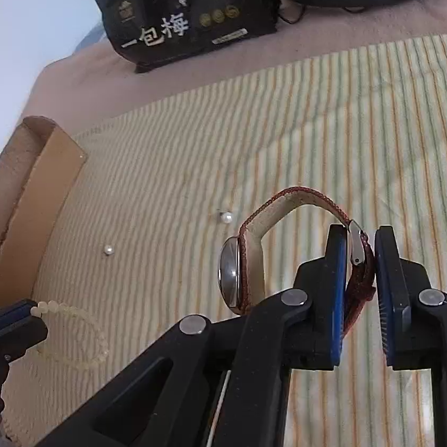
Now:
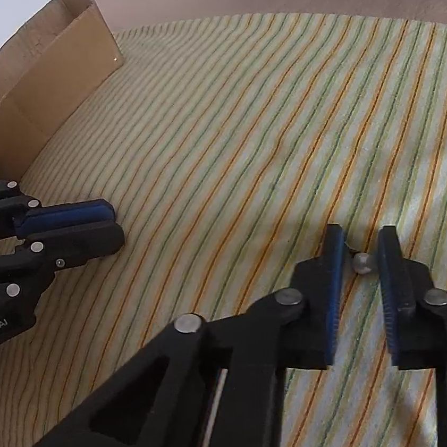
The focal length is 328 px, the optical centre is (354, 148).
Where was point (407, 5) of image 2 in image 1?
[247, 60]
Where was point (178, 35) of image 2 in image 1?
[116, 128]
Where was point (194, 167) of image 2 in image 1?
[148, 202]
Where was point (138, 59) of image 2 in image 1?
[96, 152]
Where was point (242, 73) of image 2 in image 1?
[159, 142]
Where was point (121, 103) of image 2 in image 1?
[96, 183]
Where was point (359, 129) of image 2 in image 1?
[221, 154]
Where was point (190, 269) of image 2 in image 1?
[158, 251]
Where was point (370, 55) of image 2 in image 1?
[224, 108]
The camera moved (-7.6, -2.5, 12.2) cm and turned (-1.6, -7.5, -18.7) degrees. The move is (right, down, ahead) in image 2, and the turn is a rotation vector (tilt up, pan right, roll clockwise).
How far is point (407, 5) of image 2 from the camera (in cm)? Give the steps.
Same point in image 1: (247, 60)
Lens distortion: too large to triangulate
Depth by eye: about 23.3 cm
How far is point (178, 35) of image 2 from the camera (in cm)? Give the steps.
Same point in image 1: (116, 128)
Lens distortion: too large to triangulate
Depth by eye: about 22.8 cm
